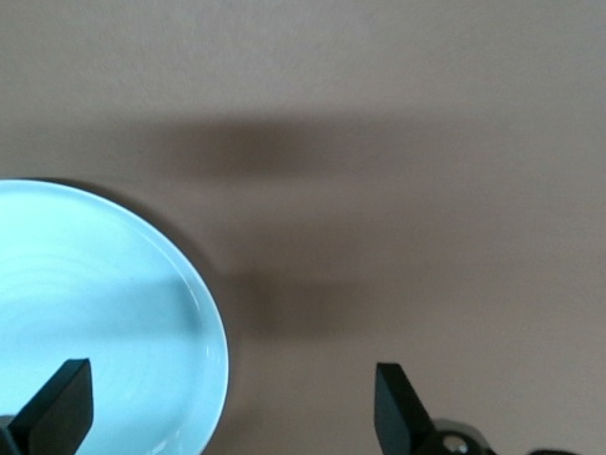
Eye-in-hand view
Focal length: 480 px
* **fingertips → the plate seen at column 31, row 322:** 134 millimeters
